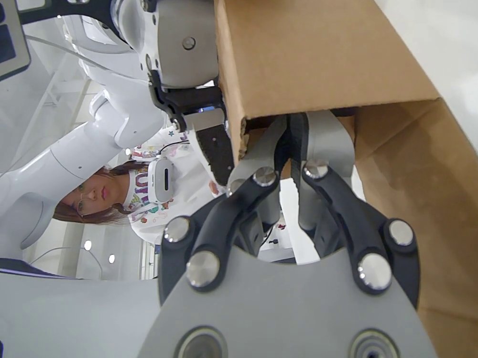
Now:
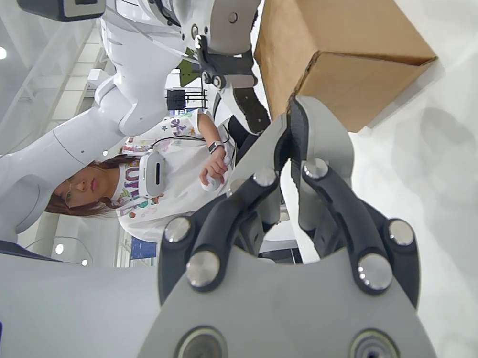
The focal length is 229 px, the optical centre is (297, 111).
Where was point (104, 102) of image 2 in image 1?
[98, 115]
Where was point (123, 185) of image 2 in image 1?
[133, 191]
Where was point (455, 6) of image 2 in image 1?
[468, 20]
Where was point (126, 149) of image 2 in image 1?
[135, 155]
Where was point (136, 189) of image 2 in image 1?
[146, 195]
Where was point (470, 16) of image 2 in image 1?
out of view
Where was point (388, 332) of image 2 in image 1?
on the gripper
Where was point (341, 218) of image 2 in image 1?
on the gripper
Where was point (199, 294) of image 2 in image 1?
on the gripper
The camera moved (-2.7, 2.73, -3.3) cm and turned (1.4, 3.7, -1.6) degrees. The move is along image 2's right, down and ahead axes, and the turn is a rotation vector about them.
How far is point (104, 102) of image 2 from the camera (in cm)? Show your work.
In image 1: (98, 115)
Lens distortion: too large to triangulate
Depth by eye ~ 41.1 cm
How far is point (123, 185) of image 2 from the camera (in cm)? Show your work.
In image 1: (133, 191)
Lens distortion: too large to triangulate
Depth by eye ~ 76.6 cm
